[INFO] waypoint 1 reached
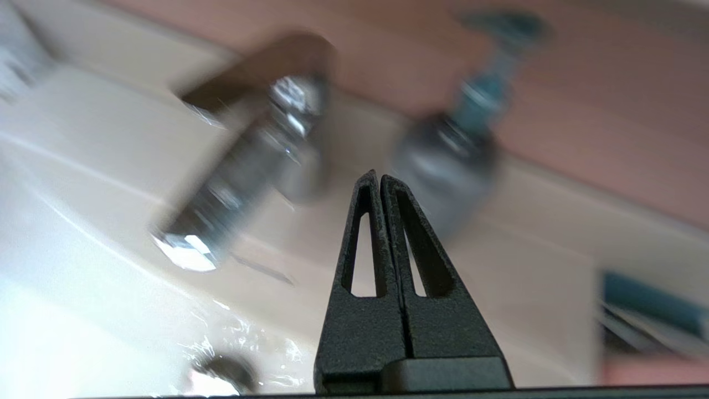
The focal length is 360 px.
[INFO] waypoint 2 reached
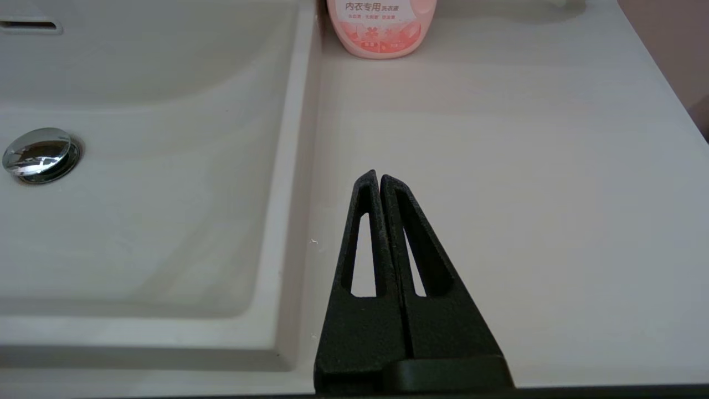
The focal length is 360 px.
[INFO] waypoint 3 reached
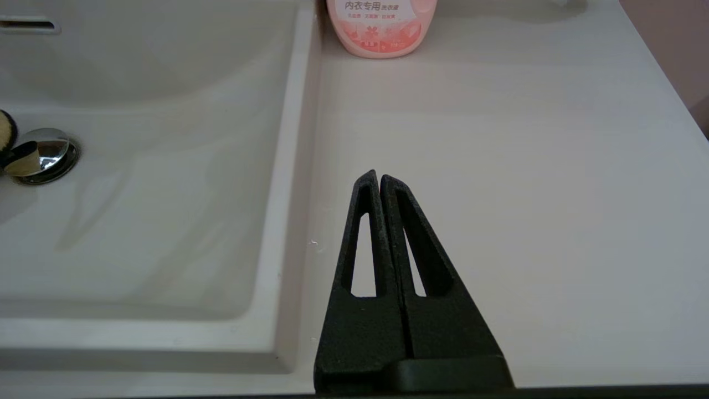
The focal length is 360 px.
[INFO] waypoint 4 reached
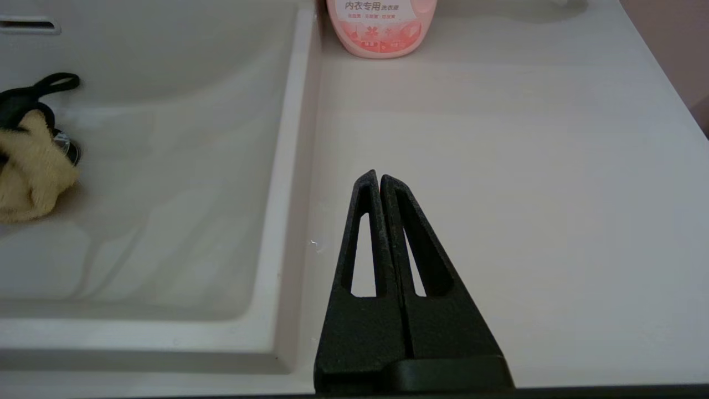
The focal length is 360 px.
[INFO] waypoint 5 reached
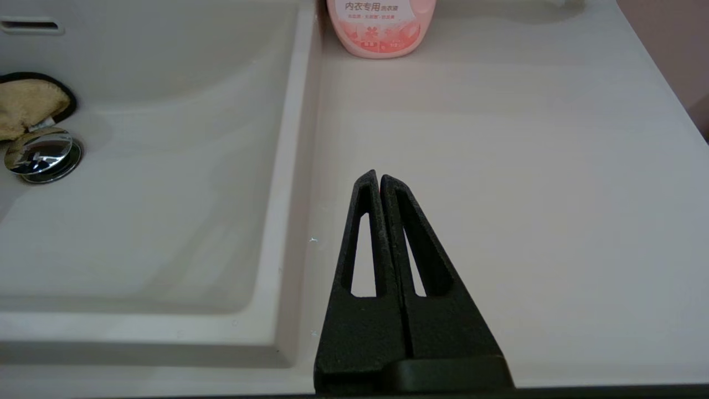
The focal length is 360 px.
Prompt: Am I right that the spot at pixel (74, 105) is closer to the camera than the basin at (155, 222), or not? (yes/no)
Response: no

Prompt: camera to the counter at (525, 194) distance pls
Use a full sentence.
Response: The camera sees the counter at (525, 194) at a depth of 30.3 centimeters.

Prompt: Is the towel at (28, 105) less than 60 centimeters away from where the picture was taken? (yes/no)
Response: yes

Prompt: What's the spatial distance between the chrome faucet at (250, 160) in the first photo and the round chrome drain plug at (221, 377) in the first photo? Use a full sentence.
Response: A string stretched from the chrome faucet at (250, 160) in the first photo to the round chrome drain plug at (221, 377) in the first photo would measure 24.3 centimeters.

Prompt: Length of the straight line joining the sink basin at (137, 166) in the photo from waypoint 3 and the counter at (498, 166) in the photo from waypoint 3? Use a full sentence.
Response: From the sink basin at (137, 166) in the photo from waypoint 3 to the counter at (498, 166) in the photo from waypoint 3 it is 36.8 centimeters.

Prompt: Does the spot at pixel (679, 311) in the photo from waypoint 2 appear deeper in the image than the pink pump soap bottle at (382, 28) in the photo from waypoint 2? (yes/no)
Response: no

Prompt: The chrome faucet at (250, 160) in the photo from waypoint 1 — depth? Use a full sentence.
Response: The chrome faucet at (250, 160) in the photo from waypoint 1 sits 25.0 centimeters from the camera.

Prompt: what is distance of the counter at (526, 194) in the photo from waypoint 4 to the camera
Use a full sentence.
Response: The camera depth at the counter at (526, 194) in the photo from waypoint 4 is 30.0 centimeters.

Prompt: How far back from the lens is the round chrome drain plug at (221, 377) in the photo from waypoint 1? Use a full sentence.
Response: Looking through the camera, the round chrome drain plug at (221, 377) in the photo from waypoint 1 is about 36.1 centimeters away.

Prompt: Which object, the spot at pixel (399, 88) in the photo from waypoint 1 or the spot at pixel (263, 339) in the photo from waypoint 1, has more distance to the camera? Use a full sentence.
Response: Of the pair the spot at pixel (399, 88) in the photo from waypoint 1 and the spot at pixel (263, 339) in the photo from waypoint 1, the one farther out is the spot at pixel (263, 339) in the photo from waypoint 1.

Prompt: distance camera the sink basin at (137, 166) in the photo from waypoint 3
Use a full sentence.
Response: Looking through the camera, the sink basin at (137, 166) in the photo from waypoint 3 is about 38.3 centimeters away.

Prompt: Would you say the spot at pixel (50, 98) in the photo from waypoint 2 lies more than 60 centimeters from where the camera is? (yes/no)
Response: no

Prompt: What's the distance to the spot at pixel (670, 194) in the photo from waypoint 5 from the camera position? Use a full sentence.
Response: From the lens, the spot at pixel (670, 194) in the photo from waypoint 5 is about 30.2 centimeters away.

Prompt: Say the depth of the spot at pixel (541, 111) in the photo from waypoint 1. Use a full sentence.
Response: The depth of the spot at pixel (541, 111) in the photo from waypoint 1 is 26.8 centimeters.

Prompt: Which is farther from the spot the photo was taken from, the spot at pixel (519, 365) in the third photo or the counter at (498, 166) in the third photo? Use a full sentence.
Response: Comparing how far the spot at pixel (519, 365) in the third photo and the counter at (498, 166) in the third photo are from the camera, the farther is the counter at (498, 166) in the third photo.

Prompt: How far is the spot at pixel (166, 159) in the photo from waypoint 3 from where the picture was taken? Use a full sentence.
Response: The picture puts the spot at pixel (166, 159) in the photo from waypoint 3 at a depth of 38.1 centimeters.

